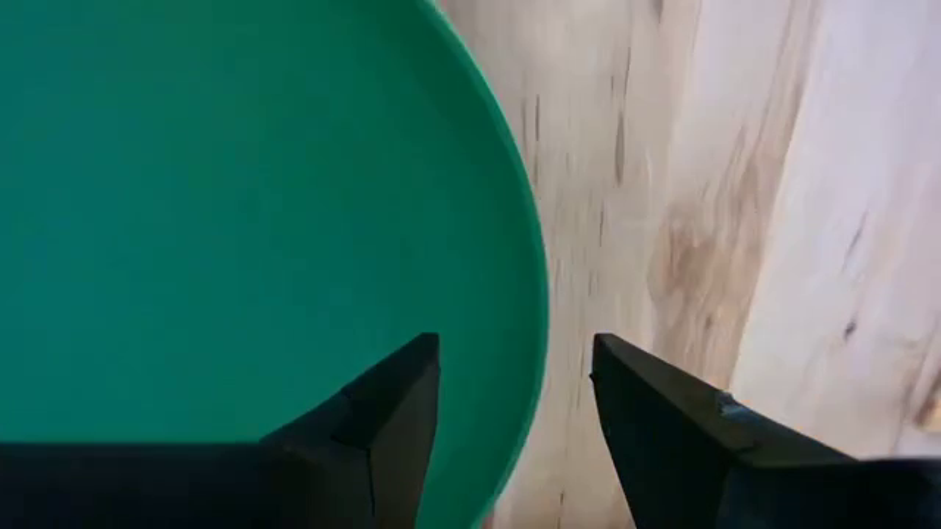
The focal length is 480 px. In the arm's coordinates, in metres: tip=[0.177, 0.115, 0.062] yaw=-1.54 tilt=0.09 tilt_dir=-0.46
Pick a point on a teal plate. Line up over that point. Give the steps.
Teal plate: at (269, 212)
Spot straight below the gripper: (499, 283)
Gap right in the image ≈ -0.074 m
Gap up in the image ≈ 0.022 m
Image right, in the arm's axes = (cos(yaw), sin(yaw)) = (cos(-1.54), sin(-1.54)) = (0.031, -1.000)
Image up, in the arm's axes = (-sin(yaw), cos(yaw)) = (1.000, 0.031)
Move = gap right × image right + gap up × image up = -0.074 × (0.031, -1.000) + 0.022 × (1.000, 0.031) = (0.020, 0.075) m
Goal = tip + move = (0.177, 0.115) + (0.020, 0.075) = (0.197, 0.190) m
Length of the move = √(0.020² + 0.075²) = 0.078 m
Lined up to begin with (within 0.02 m)? 0.078 ≥ 0.02, so no
